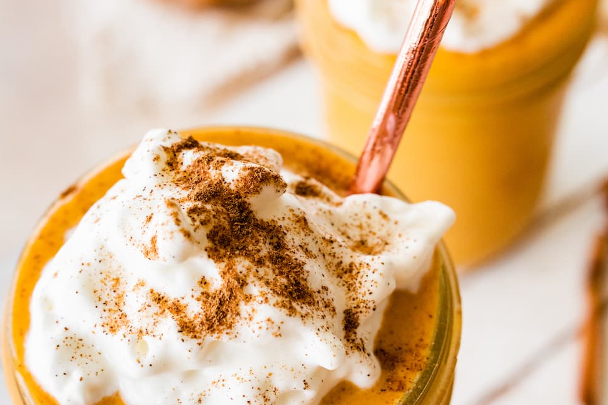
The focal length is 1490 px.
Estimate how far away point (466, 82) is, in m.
0.333
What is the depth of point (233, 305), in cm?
24.9
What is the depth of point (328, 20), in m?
0.349
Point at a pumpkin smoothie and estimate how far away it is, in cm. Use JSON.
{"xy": [236, 378], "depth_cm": 25.0}
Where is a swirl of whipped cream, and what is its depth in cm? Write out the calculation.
Location: (222, 289)
Edge pixels: (32, 323), (449, 223)
Size in the image = sqrt((449 - 32)^2 + (323 - 223)^2) = 429 px
Actual size: about 7.3 cm
Distance = focal length * actual size / size in the image = 1490 * 7.3 / 429 = 25.4 cm
